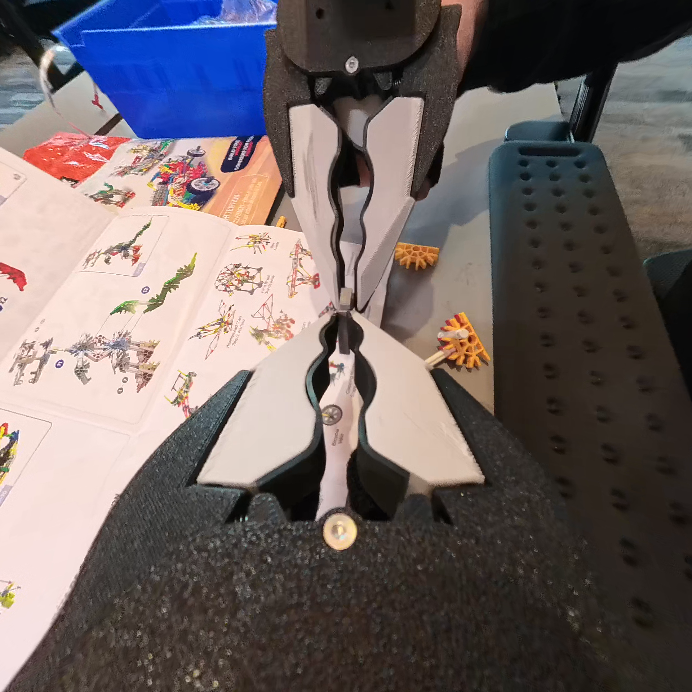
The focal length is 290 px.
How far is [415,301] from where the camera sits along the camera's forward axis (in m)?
0.232

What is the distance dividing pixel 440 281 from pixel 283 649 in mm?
238

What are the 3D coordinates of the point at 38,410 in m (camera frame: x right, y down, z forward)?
(-0.219, 0.046, 0.207)

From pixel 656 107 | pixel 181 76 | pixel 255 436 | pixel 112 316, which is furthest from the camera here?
pixel 656 107

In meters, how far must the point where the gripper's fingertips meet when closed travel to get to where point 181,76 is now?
0.357

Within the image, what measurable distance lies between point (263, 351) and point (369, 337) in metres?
0.121

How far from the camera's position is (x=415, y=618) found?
0.042m

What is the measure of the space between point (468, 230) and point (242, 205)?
214mm

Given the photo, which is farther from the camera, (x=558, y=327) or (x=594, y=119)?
(x=594, y=119)

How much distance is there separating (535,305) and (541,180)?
14.1cm

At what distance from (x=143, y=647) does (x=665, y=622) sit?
193 mm

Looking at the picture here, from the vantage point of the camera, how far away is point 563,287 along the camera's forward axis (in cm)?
20.3

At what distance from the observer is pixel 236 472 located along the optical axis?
0.065m

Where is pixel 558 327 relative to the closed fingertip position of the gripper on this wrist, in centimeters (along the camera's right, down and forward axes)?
(13.8, 0.4, 3.7)

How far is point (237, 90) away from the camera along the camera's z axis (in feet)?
1.025

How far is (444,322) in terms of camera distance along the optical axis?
8.70 inches

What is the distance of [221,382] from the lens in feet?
0.661

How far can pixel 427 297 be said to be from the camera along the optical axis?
23.3 centimetres

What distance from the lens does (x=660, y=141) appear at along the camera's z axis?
4.691ft

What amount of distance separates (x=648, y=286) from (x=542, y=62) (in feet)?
0.571

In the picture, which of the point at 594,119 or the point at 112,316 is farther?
the point at 594,119

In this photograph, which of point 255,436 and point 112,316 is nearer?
point 255,436

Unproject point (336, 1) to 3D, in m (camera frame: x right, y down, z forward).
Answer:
(-0.004, -0.150, 0.127)

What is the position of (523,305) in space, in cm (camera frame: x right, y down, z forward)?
(12.3, -2.8, 20.0)

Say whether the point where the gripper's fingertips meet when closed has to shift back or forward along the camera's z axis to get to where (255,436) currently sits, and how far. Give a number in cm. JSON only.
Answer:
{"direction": "back", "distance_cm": 7.8}

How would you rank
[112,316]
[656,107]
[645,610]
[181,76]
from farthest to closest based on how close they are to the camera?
[656,107] → [181,76] → [112,316] → [645,610]

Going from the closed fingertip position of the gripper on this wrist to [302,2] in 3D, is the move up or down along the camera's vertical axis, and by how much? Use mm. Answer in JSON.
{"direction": "up", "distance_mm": 137}
